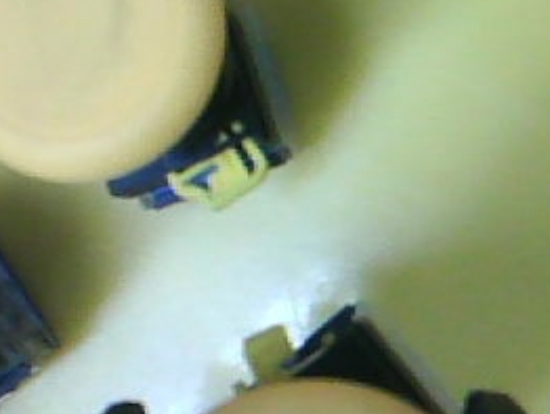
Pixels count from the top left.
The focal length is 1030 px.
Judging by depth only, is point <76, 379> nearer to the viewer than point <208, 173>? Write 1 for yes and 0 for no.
0
